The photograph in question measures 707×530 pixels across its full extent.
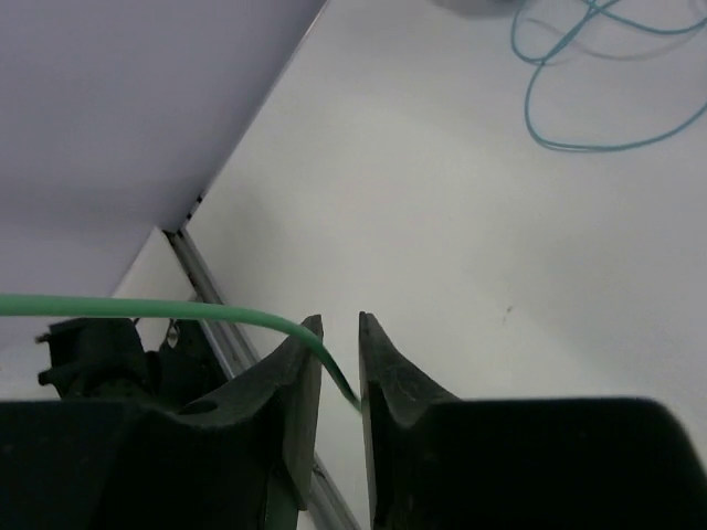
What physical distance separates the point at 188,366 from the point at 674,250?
42.3 cm

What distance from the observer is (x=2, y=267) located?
555mm

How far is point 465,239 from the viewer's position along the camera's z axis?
0.326m

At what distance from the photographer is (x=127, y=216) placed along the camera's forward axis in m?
0.608

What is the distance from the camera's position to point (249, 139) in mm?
571

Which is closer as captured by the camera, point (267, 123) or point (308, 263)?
point (308, 263)

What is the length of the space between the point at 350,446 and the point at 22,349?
0.562 meters

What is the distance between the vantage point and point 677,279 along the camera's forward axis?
23.5cm

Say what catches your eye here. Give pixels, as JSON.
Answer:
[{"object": "cable", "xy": [166, 308]}, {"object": "thin teal earbud wire", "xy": [577, 146]}]

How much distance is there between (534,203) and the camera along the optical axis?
30.0cm

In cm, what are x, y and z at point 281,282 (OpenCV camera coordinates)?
(-7.6, 1.4, 44.7)

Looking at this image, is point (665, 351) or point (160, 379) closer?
point (665, 351)

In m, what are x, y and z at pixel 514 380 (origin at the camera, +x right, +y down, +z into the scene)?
(0.100, 0.071, 0.275)

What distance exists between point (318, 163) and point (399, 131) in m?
0.102

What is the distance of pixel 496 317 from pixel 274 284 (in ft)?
0.789

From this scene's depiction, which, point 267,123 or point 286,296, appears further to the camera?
point 267,123

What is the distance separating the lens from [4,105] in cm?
47.2

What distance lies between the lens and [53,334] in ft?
1.246
